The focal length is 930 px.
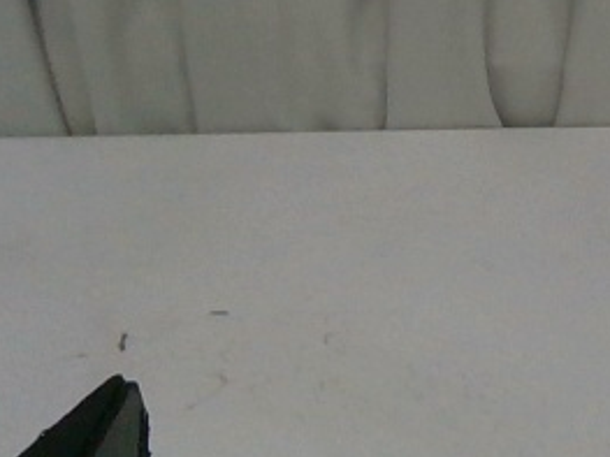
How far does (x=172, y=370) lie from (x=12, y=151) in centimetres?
29.2

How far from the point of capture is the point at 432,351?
48.3cm

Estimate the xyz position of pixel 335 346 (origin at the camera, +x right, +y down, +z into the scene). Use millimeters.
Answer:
(17, 62, 492)

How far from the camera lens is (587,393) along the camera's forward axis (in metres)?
0.45

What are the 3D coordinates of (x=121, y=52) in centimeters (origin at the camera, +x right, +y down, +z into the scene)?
(-11.8, -11.6, 61.2)

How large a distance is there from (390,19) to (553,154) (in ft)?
0.53

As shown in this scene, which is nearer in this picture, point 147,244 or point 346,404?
point 346,404

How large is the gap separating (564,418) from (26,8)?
41.6 centimetres

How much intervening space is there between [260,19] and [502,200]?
198 millimetres

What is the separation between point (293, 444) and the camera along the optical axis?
437 millimetres

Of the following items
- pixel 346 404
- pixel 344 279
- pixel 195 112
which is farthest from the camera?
pixel 195 112

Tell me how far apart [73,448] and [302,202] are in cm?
53.4

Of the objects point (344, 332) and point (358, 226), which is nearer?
point (344, 332)

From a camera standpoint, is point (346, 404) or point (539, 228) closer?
point (346, 404)

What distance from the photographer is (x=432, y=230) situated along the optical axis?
587 millimetres

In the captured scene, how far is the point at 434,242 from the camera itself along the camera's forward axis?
1.891 feet

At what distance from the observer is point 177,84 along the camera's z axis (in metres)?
0.62

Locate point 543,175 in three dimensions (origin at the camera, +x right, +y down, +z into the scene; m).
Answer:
(0.166, -0.037, 0.630)

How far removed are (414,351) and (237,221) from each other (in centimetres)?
17.4

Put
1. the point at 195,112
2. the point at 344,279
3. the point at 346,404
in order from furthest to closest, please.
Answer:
the point at 195,112 → the point at 344,279 → the point at 346,404

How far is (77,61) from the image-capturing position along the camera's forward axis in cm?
62.1

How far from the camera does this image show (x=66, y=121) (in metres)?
0.65

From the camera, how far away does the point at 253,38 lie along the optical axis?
0.59 meters
